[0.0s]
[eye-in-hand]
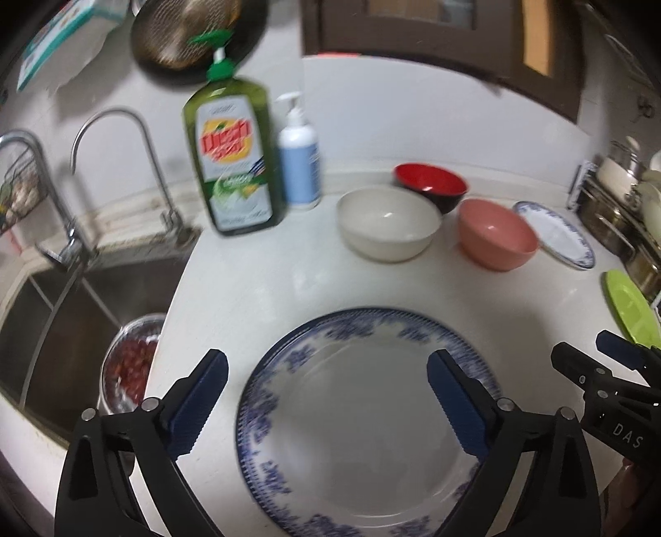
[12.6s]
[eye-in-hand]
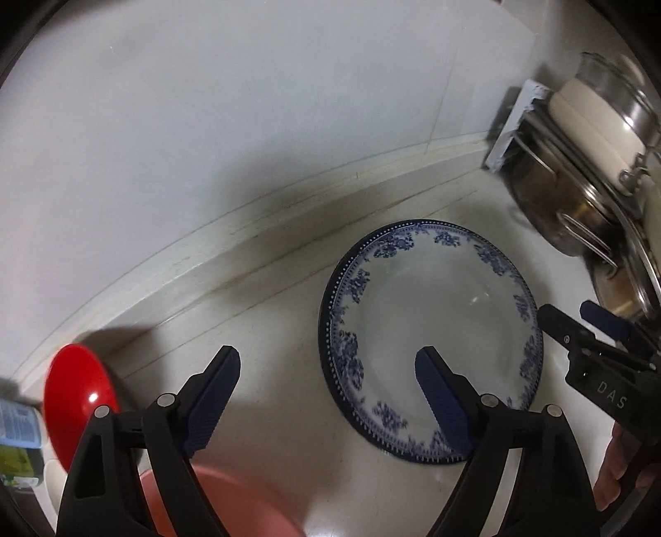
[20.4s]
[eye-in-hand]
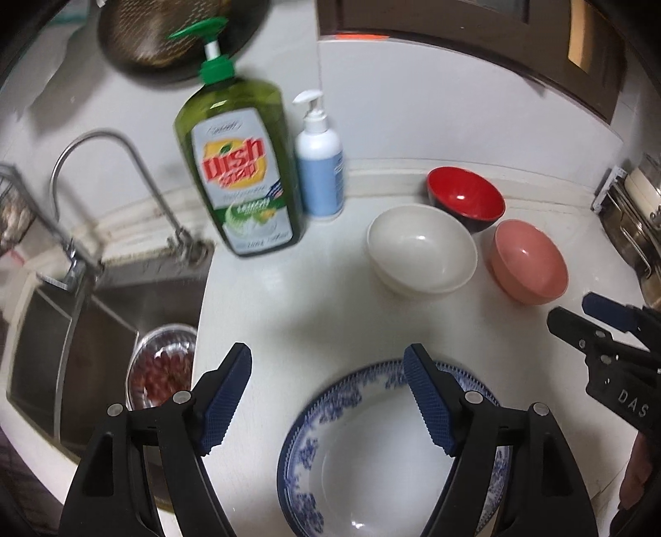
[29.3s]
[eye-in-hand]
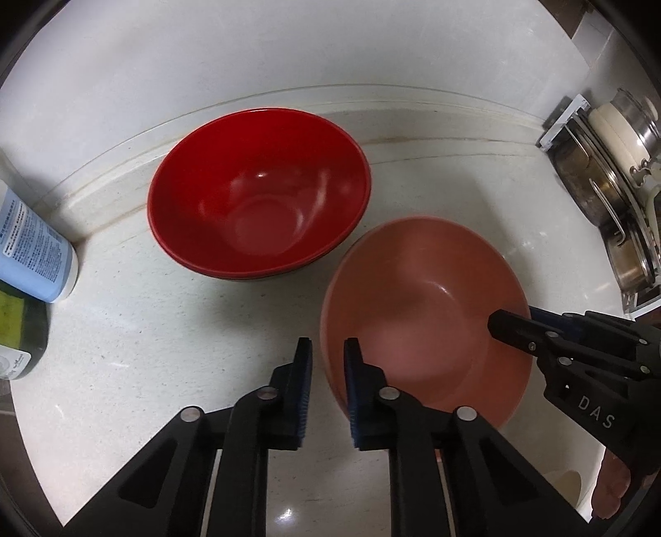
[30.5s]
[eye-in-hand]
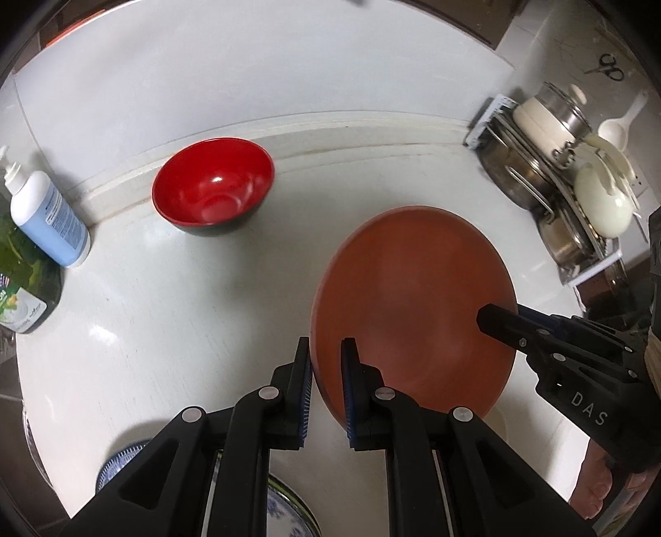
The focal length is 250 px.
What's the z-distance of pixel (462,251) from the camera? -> about 5.5 inches
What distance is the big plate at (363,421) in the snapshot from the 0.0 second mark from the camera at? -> about 6.8 inches
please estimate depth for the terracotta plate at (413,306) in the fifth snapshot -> about 5.8 inches
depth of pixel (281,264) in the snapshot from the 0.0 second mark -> about 12.0 inches
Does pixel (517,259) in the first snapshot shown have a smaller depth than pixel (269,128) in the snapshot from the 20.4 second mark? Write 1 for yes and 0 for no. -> 0
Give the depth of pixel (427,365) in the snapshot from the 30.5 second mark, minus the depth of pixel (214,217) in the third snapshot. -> -4.5 inches
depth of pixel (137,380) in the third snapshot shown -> about 15.1 inches
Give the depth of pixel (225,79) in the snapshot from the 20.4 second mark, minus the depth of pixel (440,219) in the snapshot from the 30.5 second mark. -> 1.1 inches
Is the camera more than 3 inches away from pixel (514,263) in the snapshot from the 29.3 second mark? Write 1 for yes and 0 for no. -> 1
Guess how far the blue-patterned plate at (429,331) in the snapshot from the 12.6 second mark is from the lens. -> about 7.7 inches
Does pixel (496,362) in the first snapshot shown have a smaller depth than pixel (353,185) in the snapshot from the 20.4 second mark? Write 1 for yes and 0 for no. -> 1
